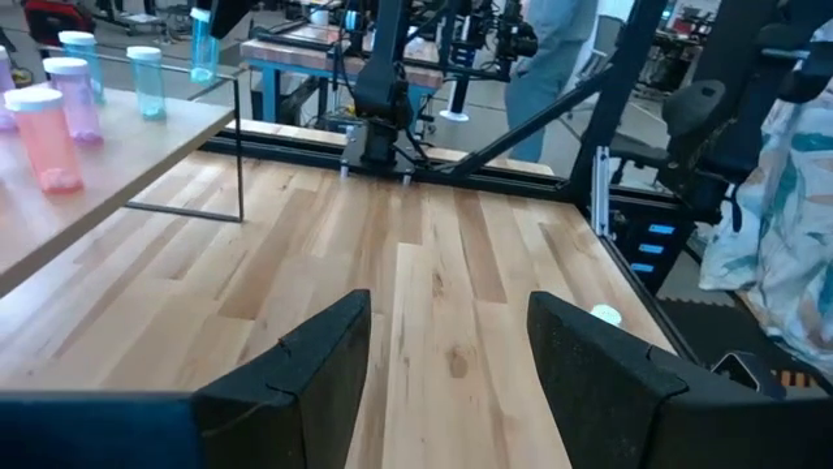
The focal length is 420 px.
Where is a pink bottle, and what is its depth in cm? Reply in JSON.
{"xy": [35, 103], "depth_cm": 25.2}
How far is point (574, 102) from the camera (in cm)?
67.2
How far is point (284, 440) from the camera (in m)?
0.051
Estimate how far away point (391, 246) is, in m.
0.558
